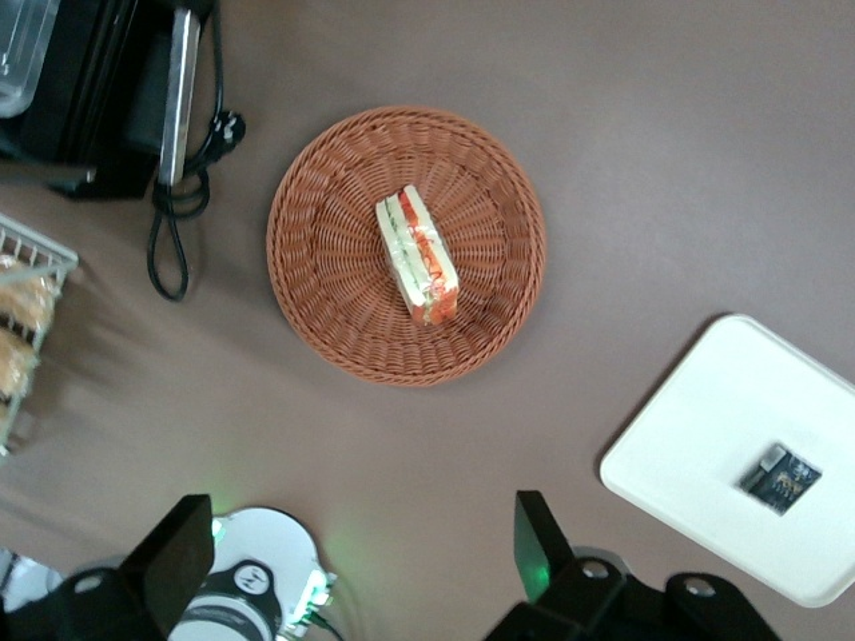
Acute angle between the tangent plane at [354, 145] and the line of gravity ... 31 deg
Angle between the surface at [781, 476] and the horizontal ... 6 deg
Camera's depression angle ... 75 deg
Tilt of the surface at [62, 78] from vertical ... 85 deg
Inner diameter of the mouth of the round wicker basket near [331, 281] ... 274 mm
